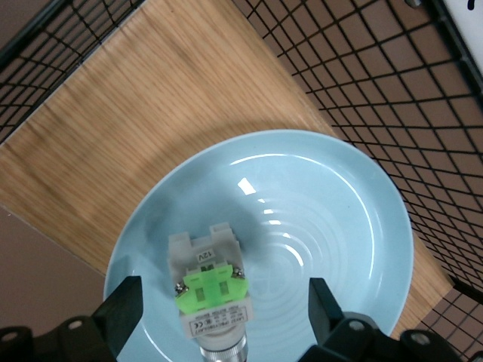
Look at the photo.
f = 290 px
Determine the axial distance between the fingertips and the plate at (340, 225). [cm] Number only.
2.4

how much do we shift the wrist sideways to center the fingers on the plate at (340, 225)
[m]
right 0.072

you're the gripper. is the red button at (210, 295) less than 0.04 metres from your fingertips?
yes

